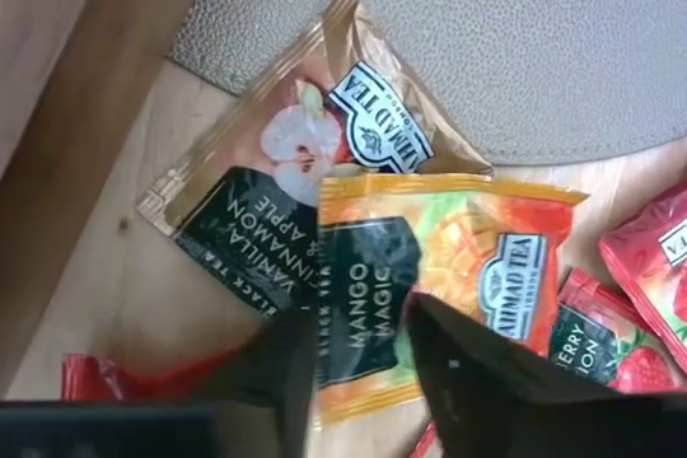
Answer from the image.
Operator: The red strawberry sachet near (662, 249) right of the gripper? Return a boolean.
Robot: True
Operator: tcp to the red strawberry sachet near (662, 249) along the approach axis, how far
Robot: About 0.8 inches along the axis.
